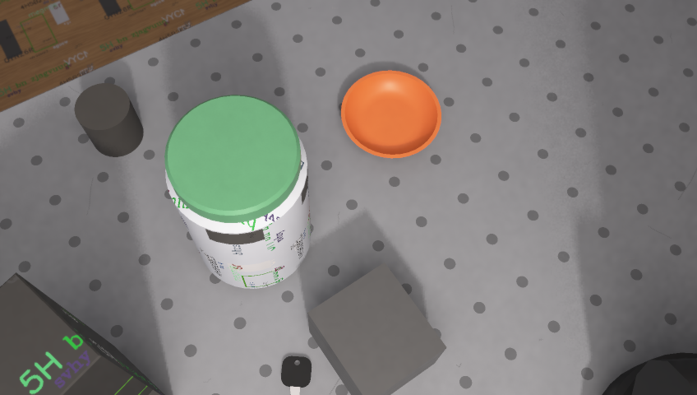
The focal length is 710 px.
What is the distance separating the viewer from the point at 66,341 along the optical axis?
317mm

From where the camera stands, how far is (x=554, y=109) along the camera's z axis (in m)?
0.57

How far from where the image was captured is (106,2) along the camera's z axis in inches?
57.72

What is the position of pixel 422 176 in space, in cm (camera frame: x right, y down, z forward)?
(5.7, -1.6, 54.0)

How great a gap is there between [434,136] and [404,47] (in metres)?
0.10

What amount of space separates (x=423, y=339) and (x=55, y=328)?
8.48 inches

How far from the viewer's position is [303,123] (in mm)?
556

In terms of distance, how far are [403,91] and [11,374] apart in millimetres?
356

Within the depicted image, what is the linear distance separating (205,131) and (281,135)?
0.139ft

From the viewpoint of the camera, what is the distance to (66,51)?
1.42 metres

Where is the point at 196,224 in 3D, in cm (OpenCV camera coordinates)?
(-8.5, 1.5, 39.6)

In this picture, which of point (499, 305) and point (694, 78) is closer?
point (499, 305)

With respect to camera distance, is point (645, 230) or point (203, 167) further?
point (645, 230)

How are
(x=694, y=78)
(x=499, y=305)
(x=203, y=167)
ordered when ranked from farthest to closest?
1. (x=694, y=78)
2. (x=499, y=305)
3. (x=203, y=167)

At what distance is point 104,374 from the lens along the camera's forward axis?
0.33 m

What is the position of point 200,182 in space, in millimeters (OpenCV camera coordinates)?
(-80, -8, 384)

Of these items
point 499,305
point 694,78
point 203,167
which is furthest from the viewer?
point 694,78

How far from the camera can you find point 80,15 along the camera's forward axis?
4.761 ft

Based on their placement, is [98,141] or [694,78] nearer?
[98,141]

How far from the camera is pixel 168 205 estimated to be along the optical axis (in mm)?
525

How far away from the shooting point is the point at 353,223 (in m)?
0.52

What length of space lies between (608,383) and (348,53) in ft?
1.05

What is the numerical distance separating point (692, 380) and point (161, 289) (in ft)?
1.11
